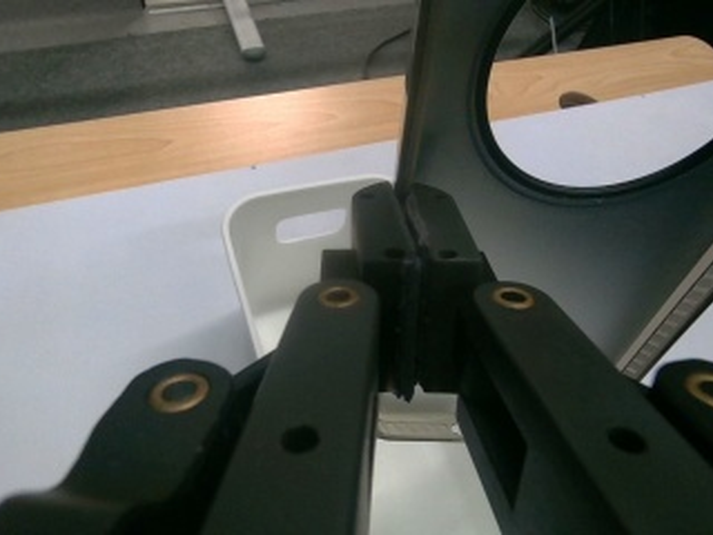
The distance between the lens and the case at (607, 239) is 0.141 m.
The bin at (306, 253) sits 0.282 m from the camera.
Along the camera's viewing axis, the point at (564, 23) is 1.376 m out.
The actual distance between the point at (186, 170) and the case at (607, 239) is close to 0.328 m.
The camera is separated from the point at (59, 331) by 0.282 m.
